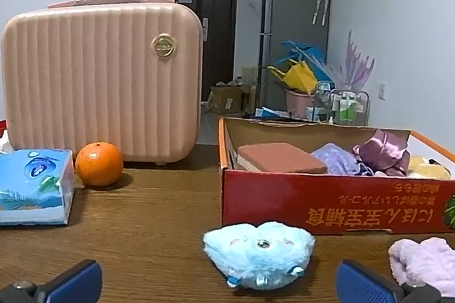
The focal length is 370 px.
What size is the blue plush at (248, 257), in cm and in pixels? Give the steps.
True span ≈ 8.4 cm
Endpoints: (210, 260), (312, 253)
Apparent span = √((312 - 210)² + (260 - 253)²) = 102 px
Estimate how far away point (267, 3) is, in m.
2.745
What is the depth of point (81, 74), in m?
0.471
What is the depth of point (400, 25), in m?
1.560
